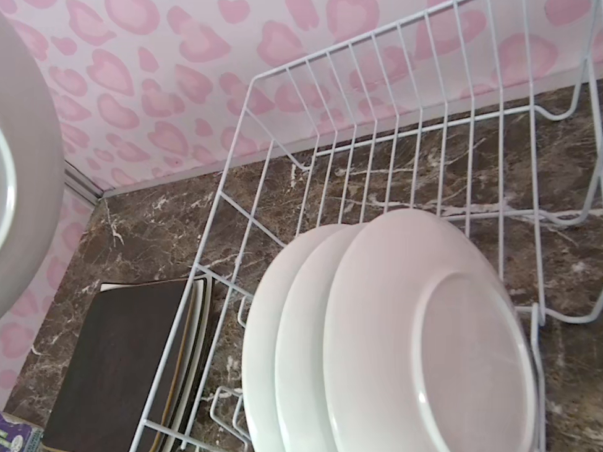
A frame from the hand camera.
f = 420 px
> what depth is the point at 358,415 at
[centimetres] Reply in plain English.
Roughly 20.3 cm from the viewpoint.
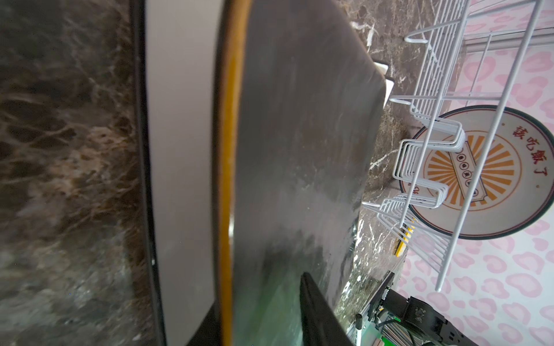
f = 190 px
> what depth is the point at 468,215 at
[centimetres] Reply in plain English.
Roughly 32.1 cm from the viewpoint.
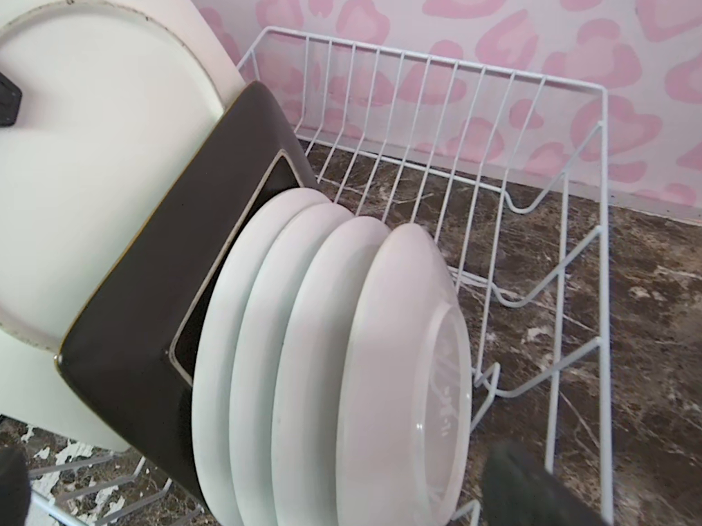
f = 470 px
> what depth is the point at 77,107 at
[centimetres] Reply in plain English.
Roughly 17.6 cm from the viewpoint.
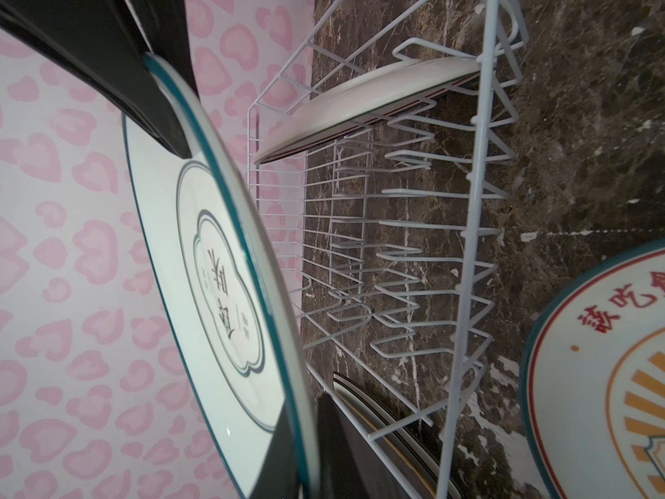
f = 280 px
> what depth is the point at 609,90 at
[centimetres] Reply in plain English.
Roughly 18.8 cm from the viewpoint.
